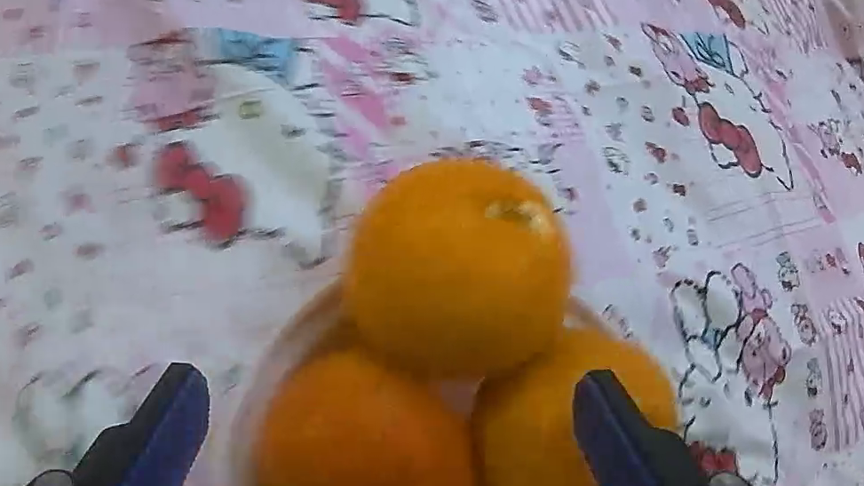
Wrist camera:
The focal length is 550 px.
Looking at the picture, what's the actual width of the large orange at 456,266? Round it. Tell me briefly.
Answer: Roughly 8 cm.
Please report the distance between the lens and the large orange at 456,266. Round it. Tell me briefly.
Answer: Depth: 17 cm.
